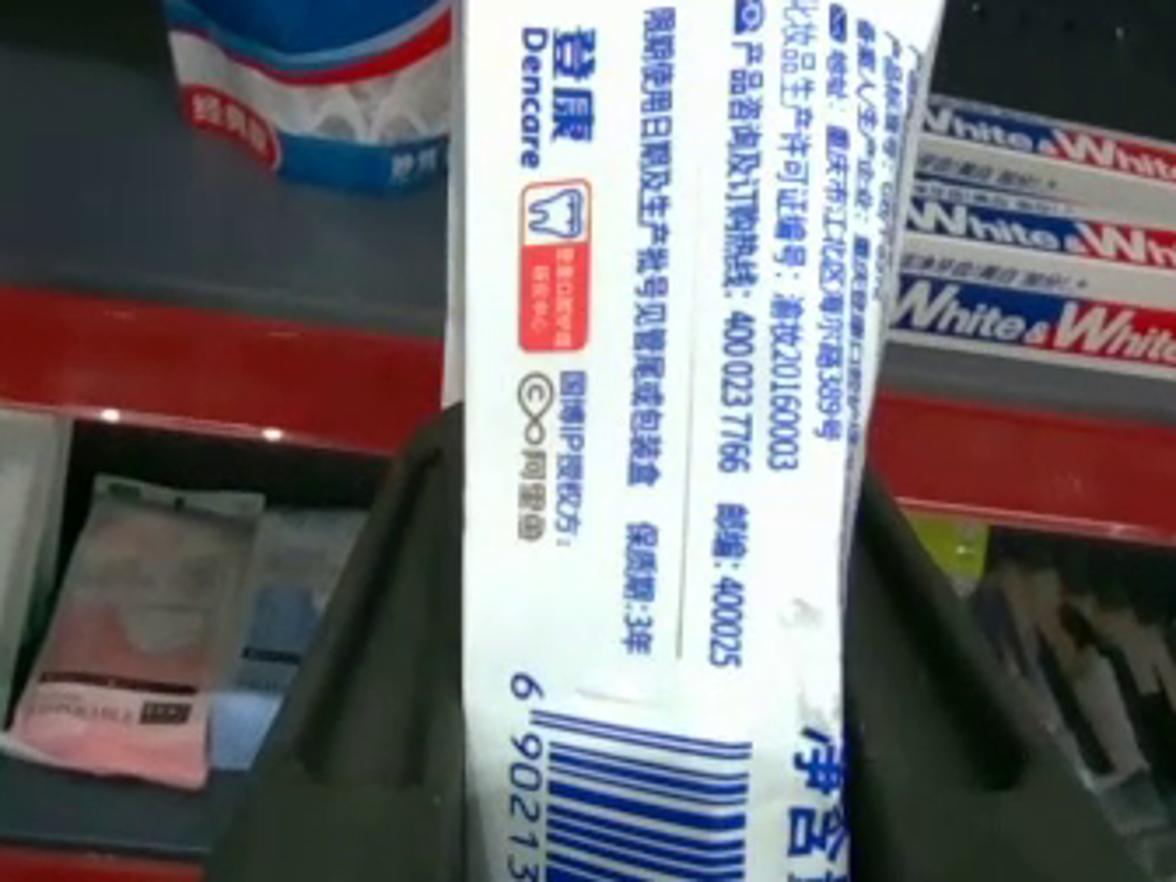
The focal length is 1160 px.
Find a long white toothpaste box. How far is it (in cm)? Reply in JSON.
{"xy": [1055, 285], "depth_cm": 37.6}
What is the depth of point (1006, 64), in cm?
59.6
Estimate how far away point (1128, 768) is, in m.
0.733
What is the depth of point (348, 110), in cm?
39.2
